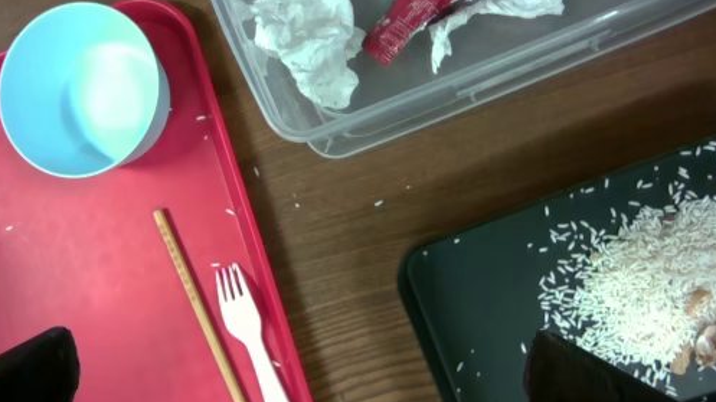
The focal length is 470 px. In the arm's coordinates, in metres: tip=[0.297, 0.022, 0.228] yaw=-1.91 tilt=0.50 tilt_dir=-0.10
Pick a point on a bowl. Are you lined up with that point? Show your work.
Bowl: at (82, 81)
Where the gripper would land: (346, 247)
Error right in the picture ≈ -0.201 m
Error up in the picture ≈ 0.124 m
Picture right, in the arm's axes = (cos(yaw), sin(yaw)) = (cos(-1.91), sin(-1.91)) = (-0.333, -0.943)
Picture up, in the arm's axes = (-sin(yaw), cos(yaw)) = (0.943, -0.333)
Move = error right · picture right + error up · picture up = -0.201 · (-0.333, -0.943) + 0.124 · (0.943, -0.333) = (0.184, 0.148) m
New position = tip + move = (0.297, 0.022) + (0.184, 0.148) = (0.481, 0.170) m
Distance to move = √(0.184² + 0.148²) = 0.236 m
Lined up (within 0.02 m)? 0.236 ≥ 0.02, so no
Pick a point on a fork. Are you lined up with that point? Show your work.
Fork: at (236, 303)
Where the gripper would land: (346, 247)
Error right in the picture ≈ -0.077 m
Error up in the picture ≈ -0.040 m
Picture right, in the arm's axes = (cos(yaw), sin(yaw)) = (cos(-1.91), sin(-1.91)) = (-0.333, -0.943)
Picture up, in the arm's axes = (-sin(yaw), cos(yaw)) = (0.943, -0.333)
Move = error right · picture right + error up · picture up = -0.077 · (-0.333, -0.943) + (-0.040) · (0.943, -0.333) = (-0.012, 0.086) m
New position = tip + move = (0.297, 0.022) + (-0.012, 0.086) = (0.285, 0.108) m
Distance to move = √((-0.012)² + 0.086²) = 0.087 m
Lined up (within 0.02 m)? 0.087 ≥ 0.02, so no
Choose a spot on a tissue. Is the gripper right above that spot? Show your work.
Tissue: at (307, 35)
Where the gripper would land: (346, 247)
Error right in the picture ≈ -0.023 m
Error up in the picture ≈ 0.136 m
Picture right, in the arm's axes = (cos(yaw), sin(yaw)) = (cos(-1.91), sin(-1.91)) = (-0.333, -0.943)
Picture up, in the arm's axes = (-sin(yaw), cos(yaw)) = (0.943, -0.333)
Move = error right · picture right + error up · picture up = -0.023 · (-0.333, -0.943) + 0.136 · (0.943, -0.333) = (0.136, -0.024) m
New position = tip + move = (0.297, 0.022) + (0.136, -0.024) = (0.433, -0.002) m
Distance to move = √(0.136² + (-0.024)²) = 0.138 m
Lined up (within 0.02 m)? 0.138 ≥ 0.02, so no
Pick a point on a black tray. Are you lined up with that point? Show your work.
Black tray: at (470, 290)
Where the gripper would land: (346, 247)
Error right in the picture ≈ 0.083 m
Error up in the picture ≈ -0.028 m
Picture right, in the arm's axes = (cos(yaw), sin(yaw)) = (cos(-1.91), sin(-1.91)) = (-0.333, -0.943)
Picture up, in the arm's axes = (-sin(yaw), cos(yaw)) = (0.943, -0.333)
Move = error right · picture right + error up · picture up = 0.083 · (-0.333, -0.943) + (-0.028) · (0.943, -0.333) = (-0.054, -0.069) m
New position = tip + move = (0.297, 0.022) + (-0.054, -0.069) = (0.243, -0.047) m
Distance to move = √((-0.054)² + (-0.069)²) = 0.088 m
Lined up (within 0.02 m)? 0.088 ≥ 0.02, so no
